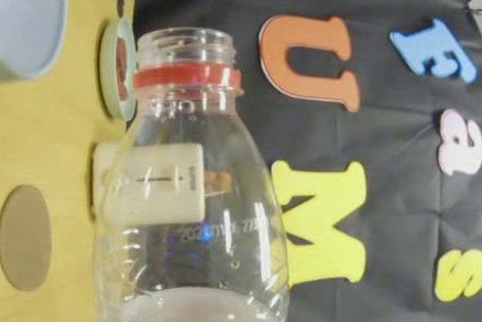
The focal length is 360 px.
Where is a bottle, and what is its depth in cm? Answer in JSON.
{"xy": [189, 238], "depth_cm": 9.1}
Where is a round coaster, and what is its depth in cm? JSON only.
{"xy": [23, 225], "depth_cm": 26.9}
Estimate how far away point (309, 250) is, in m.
0.874
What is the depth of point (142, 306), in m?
0.094
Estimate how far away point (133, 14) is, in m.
0.815
